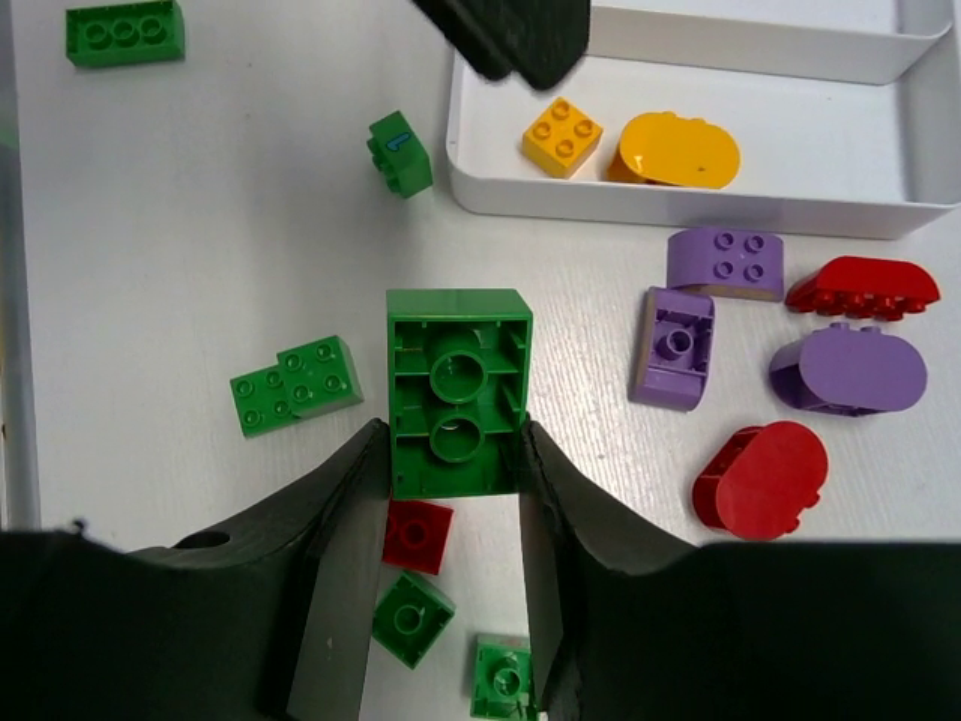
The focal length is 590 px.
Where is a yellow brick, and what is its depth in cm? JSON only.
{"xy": [563, 135], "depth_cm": 31.8}
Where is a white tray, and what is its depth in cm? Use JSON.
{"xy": [676, 199], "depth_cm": 29.8}
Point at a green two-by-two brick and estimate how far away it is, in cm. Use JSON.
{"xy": [458, 391], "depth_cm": 13.3}
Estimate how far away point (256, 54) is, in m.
0.351
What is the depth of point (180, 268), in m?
0.327
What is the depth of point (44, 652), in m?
0.035
